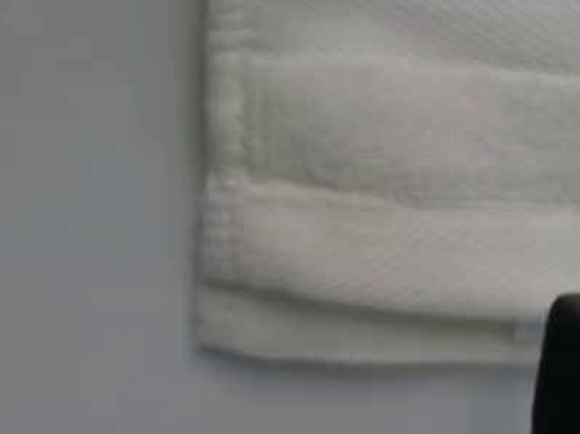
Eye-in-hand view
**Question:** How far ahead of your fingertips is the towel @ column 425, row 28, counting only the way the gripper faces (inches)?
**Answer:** I'd say 0.7 inches.

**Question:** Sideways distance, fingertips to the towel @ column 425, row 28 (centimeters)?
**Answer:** Roughly 3.1 centimeters to the right for the towel @ column 425, row 28.

